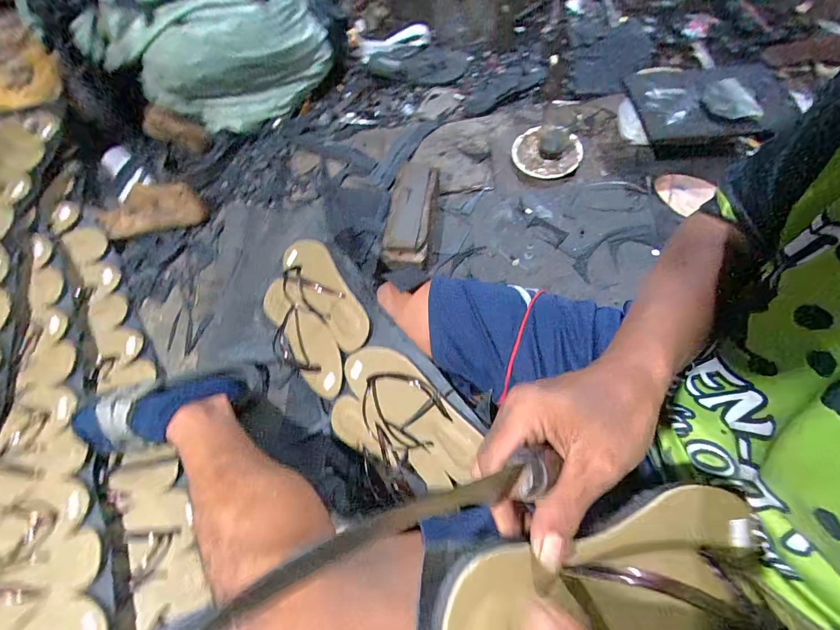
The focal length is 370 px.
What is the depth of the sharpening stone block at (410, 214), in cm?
73.2
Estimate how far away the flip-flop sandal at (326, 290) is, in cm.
60.2
